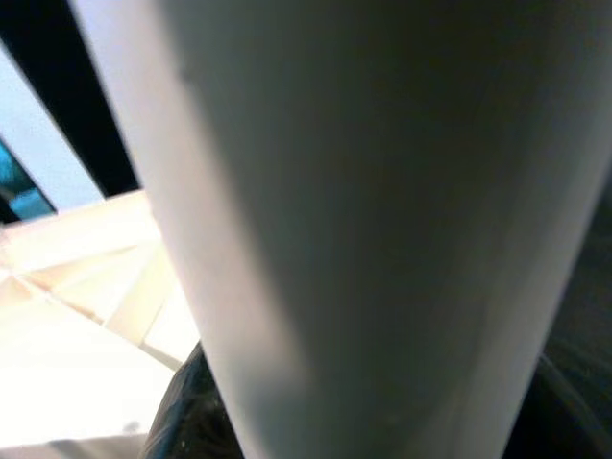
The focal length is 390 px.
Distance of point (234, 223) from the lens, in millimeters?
53
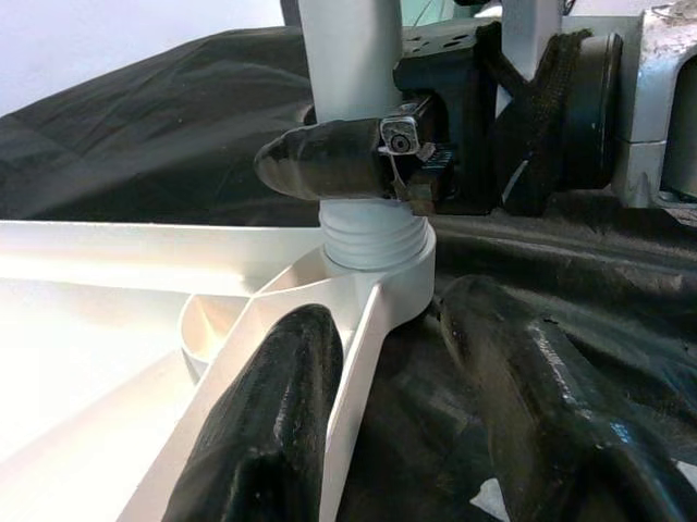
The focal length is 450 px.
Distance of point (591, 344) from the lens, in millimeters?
178
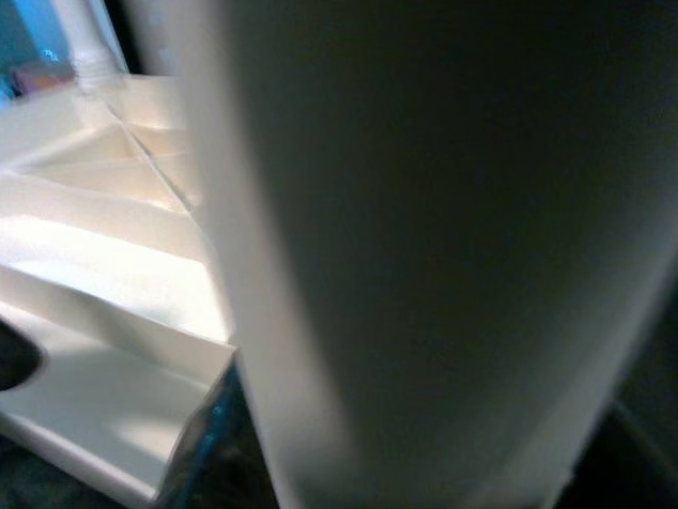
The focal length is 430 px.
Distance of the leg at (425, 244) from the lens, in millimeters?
48
